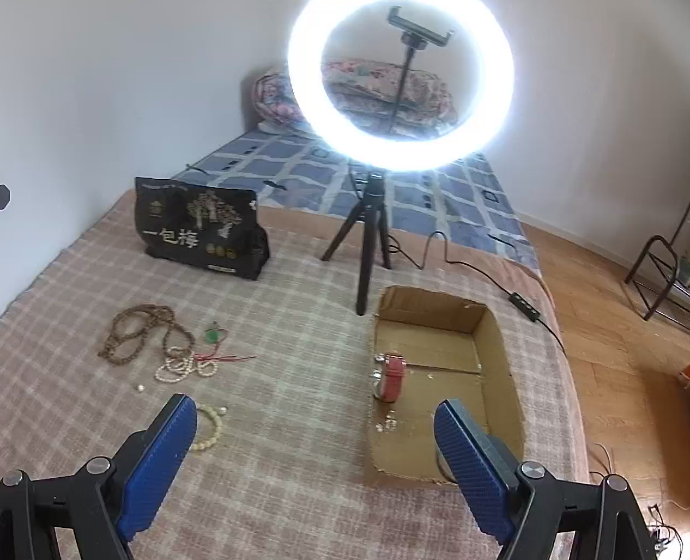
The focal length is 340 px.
The red watch at (x=389, y=375) appears at a camera distance of 14 in.
Depth-wise, of the open cardboard box at (x=498, y=340) and the black snack bag at (x=203, y=231), the nearer is the open cardboard box.
The depth offset of pixel (x=37, y=346) relative to pixel (x=140, y=558) is 6 in.
Judging by eye, pixel (x=206, y=72) is 33 in from the camera.
The camera sees pixel (x=229, y=506) at a depth of 10 in.
